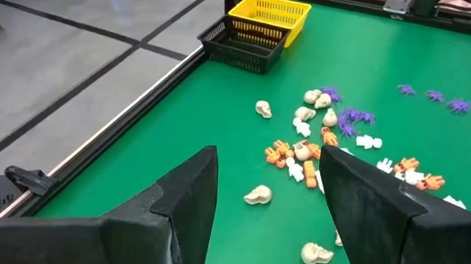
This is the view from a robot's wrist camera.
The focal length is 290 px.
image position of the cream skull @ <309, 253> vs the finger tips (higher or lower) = Lower
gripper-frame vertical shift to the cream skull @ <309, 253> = 194 mm down
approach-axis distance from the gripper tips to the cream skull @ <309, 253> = 139 mm
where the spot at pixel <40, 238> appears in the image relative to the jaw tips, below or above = Below
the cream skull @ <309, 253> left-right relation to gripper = Right
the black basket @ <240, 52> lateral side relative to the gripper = Left
